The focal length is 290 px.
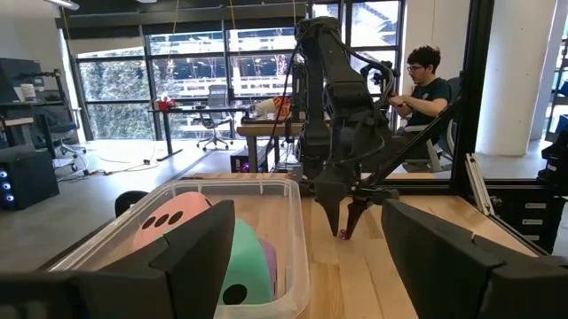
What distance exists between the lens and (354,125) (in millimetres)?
443

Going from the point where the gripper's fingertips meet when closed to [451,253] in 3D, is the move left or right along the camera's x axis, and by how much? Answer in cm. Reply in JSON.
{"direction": "right", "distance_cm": 3.0}

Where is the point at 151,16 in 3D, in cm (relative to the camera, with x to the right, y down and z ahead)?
(-196.9, -213.7, 416.4)

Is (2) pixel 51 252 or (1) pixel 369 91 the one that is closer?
(1) pixel 369 91

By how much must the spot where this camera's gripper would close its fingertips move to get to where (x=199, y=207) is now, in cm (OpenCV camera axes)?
(-9.5, 2.6, 17.0)

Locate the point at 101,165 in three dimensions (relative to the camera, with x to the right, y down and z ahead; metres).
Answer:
(-2.558, 0.043, 3.954)

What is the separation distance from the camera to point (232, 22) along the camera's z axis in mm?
4057

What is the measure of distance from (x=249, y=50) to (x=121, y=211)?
390.2 centimetres

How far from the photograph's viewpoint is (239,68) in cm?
421.4

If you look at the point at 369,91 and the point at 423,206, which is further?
the point at 423,206

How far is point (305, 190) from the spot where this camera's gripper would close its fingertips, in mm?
612

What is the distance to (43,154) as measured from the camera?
3.05m

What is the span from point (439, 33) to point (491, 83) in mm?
933

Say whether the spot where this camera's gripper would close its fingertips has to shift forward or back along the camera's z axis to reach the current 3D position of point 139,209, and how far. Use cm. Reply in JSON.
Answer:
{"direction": "forward", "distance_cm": 23.1}

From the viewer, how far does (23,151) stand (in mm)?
2999

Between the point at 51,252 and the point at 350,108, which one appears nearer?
the point at 350,108

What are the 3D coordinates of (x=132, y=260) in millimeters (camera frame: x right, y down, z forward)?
(-33, 21, 61)

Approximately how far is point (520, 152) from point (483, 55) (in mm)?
4007

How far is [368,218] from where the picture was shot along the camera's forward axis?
0.61 m

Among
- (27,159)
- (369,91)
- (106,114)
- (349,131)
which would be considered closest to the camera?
(349,131)

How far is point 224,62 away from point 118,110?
1.89m

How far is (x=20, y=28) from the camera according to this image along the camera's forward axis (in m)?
3.87

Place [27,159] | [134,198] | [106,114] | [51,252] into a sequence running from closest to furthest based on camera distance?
[134,198] < [51,252] < [27,159] < [106,114]

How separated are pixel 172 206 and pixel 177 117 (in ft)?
14.64

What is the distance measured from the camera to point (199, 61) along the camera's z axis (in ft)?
13.91

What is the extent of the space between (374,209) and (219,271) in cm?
60.7

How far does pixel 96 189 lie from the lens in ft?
10.83
